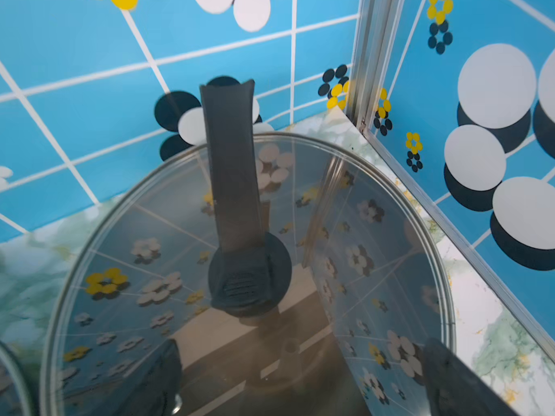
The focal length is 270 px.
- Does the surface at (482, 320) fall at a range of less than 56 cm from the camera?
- Yes
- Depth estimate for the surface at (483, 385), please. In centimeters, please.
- About 6.7 cm from the camera.
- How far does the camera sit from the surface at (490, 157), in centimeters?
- The depth is 30.0 cm.
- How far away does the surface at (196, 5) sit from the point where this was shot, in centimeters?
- It's roughly 27.9 cm from the lens.
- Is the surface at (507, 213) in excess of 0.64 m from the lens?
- No
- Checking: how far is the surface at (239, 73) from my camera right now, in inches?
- 13.8 in, roughly.
